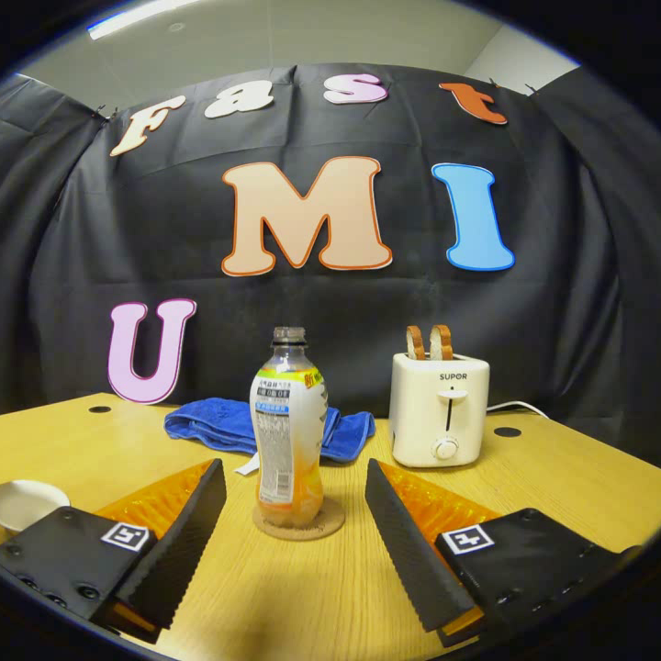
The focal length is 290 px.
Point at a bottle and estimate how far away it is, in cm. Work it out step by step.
Pixel: (289, 393)
Edge pixels: (253, 426), (323, 426)
Span in pixels = 323 - 253 = 70 px
Actual span ~ 5.7 cm
Distance from the camera = focal length * actual span / span in pixels = 290 * 5.7 / 70 = 23.6 cm
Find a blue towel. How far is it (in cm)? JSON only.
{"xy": [212, 420], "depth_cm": 49.6}
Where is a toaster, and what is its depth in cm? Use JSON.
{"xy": [436, 386], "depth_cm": 34.0}
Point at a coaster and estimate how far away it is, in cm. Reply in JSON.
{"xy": [326, 524], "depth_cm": 24.5}
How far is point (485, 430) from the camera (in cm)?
48.1
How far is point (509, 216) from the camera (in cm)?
50.1
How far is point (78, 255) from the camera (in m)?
0.750
